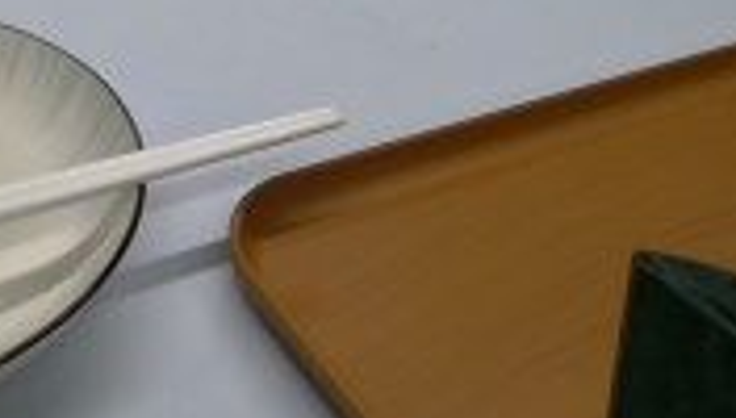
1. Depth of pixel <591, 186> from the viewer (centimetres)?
Close to 31.7 cm.
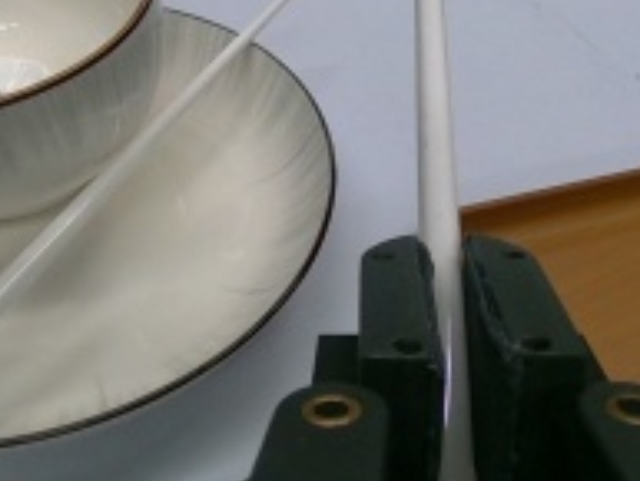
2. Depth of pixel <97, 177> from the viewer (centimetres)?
Close to 21.4 cm.
